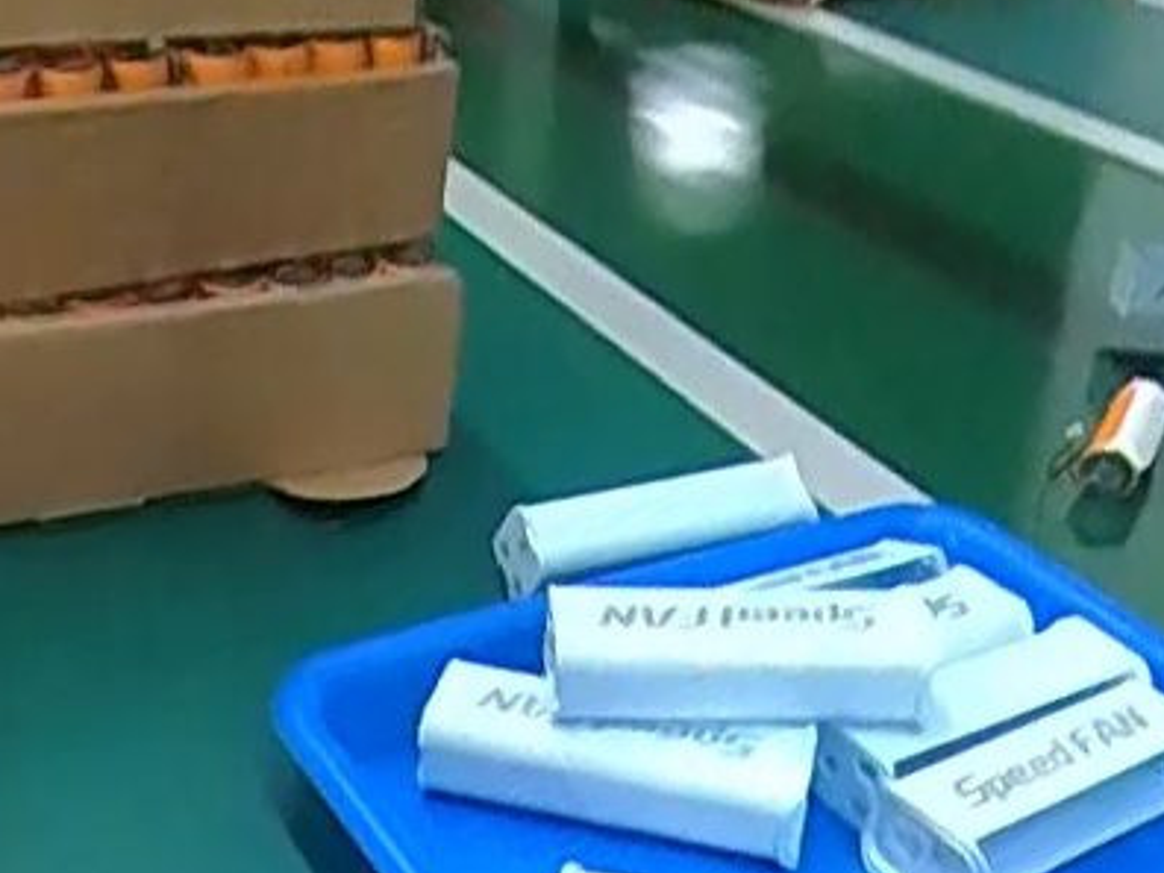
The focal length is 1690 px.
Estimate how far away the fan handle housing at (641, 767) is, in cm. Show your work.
Endpoints: (418, 721), (809, 797)
Physical size ≈ 10.4 cm
Size in pixels = √((809 − 418)² + (797 − 721)²) = 398 px
Distance = focal length × physical size ÷ size in pixels = 1690 × 10.4 ÷ 398 = 44.2 cm
